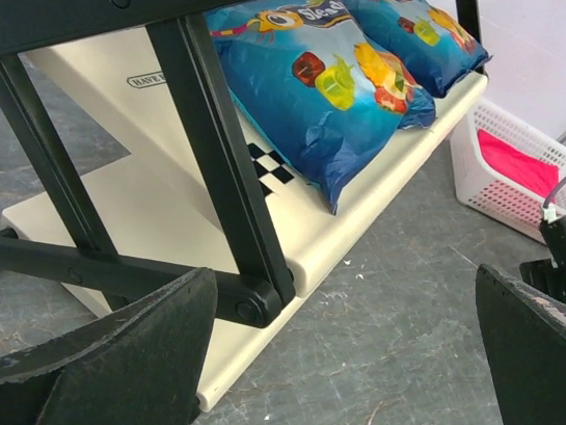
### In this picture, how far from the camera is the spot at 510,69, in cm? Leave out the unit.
82

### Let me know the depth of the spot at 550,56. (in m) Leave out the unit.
0.81

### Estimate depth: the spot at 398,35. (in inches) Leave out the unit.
17

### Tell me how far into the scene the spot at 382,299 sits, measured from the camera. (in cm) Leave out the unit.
56

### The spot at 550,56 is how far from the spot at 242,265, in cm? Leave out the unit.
85

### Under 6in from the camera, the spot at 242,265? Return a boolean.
False

